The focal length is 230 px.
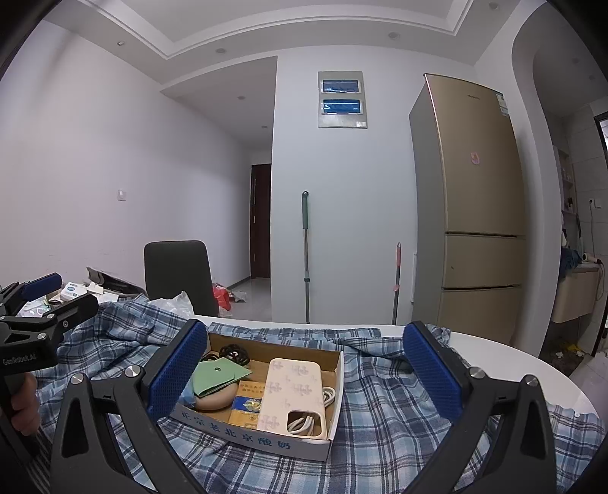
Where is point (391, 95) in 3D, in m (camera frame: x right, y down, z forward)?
(0.625, -1.112, 1.278)

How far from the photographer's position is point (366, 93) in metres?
1.31

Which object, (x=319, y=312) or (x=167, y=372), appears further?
(x=319, y=312)

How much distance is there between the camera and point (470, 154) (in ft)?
2.61

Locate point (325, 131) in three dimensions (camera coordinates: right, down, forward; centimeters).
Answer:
(14.7, -81.3, 139.5)

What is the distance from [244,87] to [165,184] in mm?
1297

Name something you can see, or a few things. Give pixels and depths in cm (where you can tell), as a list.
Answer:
- table (494, 353)
- phone case (293, 384): 26.2 cm

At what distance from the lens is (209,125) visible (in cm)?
266.4

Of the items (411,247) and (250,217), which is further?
(250,217)

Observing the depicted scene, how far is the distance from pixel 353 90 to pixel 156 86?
1.91 m

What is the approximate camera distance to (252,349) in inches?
14.18

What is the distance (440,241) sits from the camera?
3.089 ft

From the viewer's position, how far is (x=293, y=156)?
1.45 m

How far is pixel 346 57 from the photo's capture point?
1.29m

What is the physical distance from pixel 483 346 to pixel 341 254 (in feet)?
3.68

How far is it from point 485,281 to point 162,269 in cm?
156.2

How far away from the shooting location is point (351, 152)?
138.0cm

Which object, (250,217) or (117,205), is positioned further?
(250,217)
